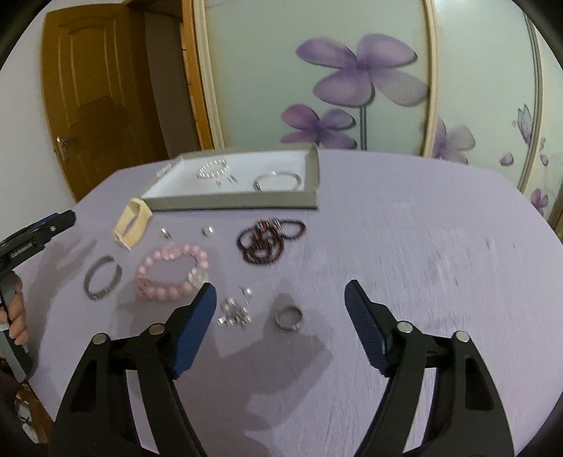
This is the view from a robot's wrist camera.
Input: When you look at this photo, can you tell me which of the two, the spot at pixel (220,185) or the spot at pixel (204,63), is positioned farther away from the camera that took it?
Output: spot at pixel (204,63)
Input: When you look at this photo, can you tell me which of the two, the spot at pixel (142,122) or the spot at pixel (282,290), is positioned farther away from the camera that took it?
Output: spot at pixel (142,122)
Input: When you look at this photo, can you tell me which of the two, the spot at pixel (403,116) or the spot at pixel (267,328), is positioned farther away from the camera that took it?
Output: spot at pixel (403,116)
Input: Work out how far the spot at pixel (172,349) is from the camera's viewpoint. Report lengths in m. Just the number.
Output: 0.063
